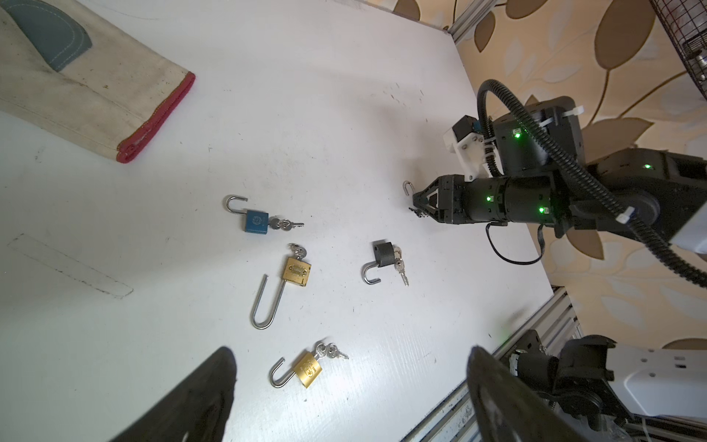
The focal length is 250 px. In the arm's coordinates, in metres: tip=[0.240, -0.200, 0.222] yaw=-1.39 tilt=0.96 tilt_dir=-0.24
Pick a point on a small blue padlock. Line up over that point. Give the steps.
Small blue padlock: pixel (256, 218)
Going straight down, the gripper lands at: (251, 340)
Gap right in the picture ≈ -0.013 m (measured in the arm's xy plane; from this camera angle, the point appears right of the landing spot)
Gap up in the picture ≈ 0.122 m
Picture right, in the arm's axes = (cos(yaw), sin(yaw)) = (cos(-1.39), sin(-1.39)) = (0.180, -0.984)
Picture up, in the arm's axes = (-sin(yaw), cos(yaw)) = (0.984, 0.180)
Move = gap right × picture right + gap up × picture up = -0.013 × (0.180, -0.984) + 0.122 × (0.984, 0.180) = (0.118, 0.035) m
Target = tip + move = (0.240, -0.200) + (0.118, 0.035) = (0.358, -0.165) m
Distance to move = √(0.118² + 0.035²) = 0.123 m
Lined up to begin with (within 0.02 m)? 0.123 ≥ 0.02, so no
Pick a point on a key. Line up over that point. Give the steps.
Key: pixel (332, 350)
Going straight down, the gripper lands at: (251, 340)
Gap right in the picture ≈ 0.095 m
Gap up in the picture ≈ -0.013 m
Picture right, in the arm's axes = (cos(yaw), sin(yaw)) = (cos(-1.39), sin(-1.39)) = (0.180, -0.984)
Picture up, in the arm's axes = (-sin(yaw), cos(yaw)) = (0.984, 0.180)
Move = gap right × picture right + gap up × picture up = 0.095 × (0.180, -0.984) + (-0.013) × (0.984, 0.180) = (0.004, -0.096) m
Target = tip + move = (0.240, -0.200) + (0.004, -0.096) = (0.244, -0.296) m
Distance to move = √(0.004² + (-0.096)²) = 0.096 m
Lined up to begin with (within 0.02 m)? 0.096 ≥ 0.02, so no
